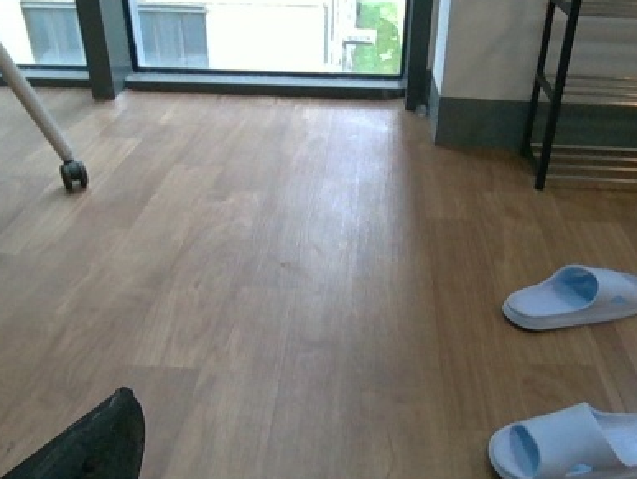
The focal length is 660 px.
(1) Given 4 metres, is the surface at (527, 63) nearer the camera than that?
Solution: yes
(2) What distance separates the surface at (544, 37) from the camera? Round it.
Solution: about 1.4 metres
(3) Say the depth of the surface at (532, 195). Round it.
Solution: about 1.3 metres
(4) Camera-to-surface at (139, 20) range? Round it.
Solution: about 2.1 metres
(5) How far is the surface at (139, 20) from the surface at (544, 37)? Round it.
Solution: about 1.3 metres
(6) How far is the surface at (527, 63) to the surface at (532, 195)? Round it.
Solution: about 0.3 metres
(7) Find the depth of the surface at (152, 277). Round it.
Solution: about 1.1 metres
(8) depth from camera for the surface at (302, 310)
Round it.
Solution: about 1.0 metres
